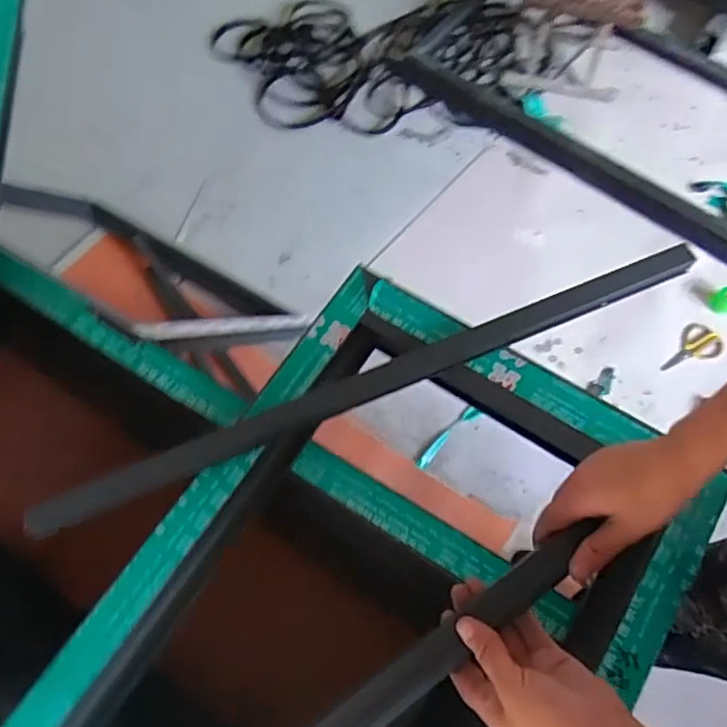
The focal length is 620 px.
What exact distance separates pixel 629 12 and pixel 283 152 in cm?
101.3

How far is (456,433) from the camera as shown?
4.731ft

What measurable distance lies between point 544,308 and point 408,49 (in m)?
1.488

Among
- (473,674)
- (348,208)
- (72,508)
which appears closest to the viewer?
(473,674)

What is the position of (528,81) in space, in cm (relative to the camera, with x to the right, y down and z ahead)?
(49.6, -84.8, 186.4)

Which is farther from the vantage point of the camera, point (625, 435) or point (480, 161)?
point (480, 161)

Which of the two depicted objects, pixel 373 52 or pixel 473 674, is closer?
pixel 473 674

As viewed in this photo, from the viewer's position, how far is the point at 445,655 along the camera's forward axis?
19.02 inches

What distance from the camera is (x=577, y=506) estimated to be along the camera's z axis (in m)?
0.479

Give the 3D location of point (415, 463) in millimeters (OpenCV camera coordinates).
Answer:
(119, 231, 1431)

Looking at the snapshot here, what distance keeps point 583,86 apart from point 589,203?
16.63 inches

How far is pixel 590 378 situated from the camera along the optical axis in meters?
1.500

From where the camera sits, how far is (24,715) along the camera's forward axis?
0.580 m

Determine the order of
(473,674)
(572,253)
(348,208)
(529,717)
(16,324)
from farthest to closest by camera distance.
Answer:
(348,208), (572,253), (16,324), (473,674), (529,717)

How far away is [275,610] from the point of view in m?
1.247

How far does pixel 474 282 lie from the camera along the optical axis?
5.247 ft

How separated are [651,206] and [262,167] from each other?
1.102 m

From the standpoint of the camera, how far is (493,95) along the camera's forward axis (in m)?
1.759

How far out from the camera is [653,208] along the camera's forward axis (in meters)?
1.629

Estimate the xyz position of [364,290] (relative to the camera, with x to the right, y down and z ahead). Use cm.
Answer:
(0.2, -8.9, 75.8)

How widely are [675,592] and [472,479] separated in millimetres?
819

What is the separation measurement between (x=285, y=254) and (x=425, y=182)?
476mm

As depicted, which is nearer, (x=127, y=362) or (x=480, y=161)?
(x=127, y=362)
